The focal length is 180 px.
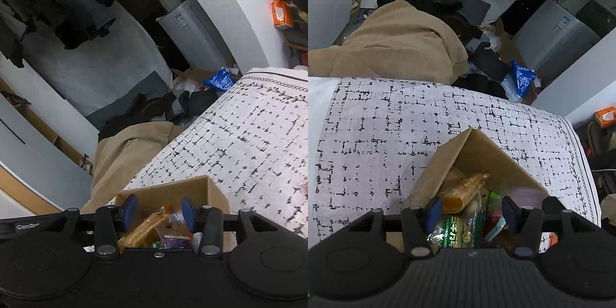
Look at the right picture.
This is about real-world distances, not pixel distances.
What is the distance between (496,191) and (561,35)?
46.83 inches

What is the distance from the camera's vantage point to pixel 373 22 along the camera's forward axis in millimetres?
464

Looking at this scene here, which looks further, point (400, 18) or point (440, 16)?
point (440, 16)

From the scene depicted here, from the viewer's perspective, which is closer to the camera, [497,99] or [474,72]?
[497,99]

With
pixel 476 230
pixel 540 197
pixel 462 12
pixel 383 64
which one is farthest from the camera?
pixel 462 12

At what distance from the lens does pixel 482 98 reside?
378 millimetres

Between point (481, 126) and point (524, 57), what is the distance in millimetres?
1198

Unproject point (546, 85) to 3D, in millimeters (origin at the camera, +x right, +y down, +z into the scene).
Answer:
(598, -500, 1099)

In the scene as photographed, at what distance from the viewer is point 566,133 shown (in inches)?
18.37

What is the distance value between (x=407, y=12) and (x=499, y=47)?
43.21 inches

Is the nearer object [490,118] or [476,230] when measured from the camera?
[476,230]

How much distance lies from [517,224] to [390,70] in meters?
0.43

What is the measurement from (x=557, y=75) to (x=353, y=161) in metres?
1.41

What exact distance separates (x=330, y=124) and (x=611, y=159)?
3.255 feet

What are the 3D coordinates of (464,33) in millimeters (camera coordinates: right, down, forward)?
(8, -870, 1052)

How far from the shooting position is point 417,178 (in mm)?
252

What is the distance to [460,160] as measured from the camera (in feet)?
0.84

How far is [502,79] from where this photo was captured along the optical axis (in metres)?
1.12

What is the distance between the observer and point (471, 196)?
0.20 meters

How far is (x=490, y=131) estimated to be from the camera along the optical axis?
35.0cm

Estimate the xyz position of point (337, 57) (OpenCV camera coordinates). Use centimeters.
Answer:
(-33.8, -25.8, 33.0)

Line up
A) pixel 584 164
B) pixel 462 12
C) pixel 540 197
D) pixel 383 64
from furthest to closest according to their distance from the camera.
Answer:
pixel 462 12
pixel 584 164
pixel 383 64
pixel 540 197

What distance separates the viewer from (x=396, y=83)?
0.31 metres
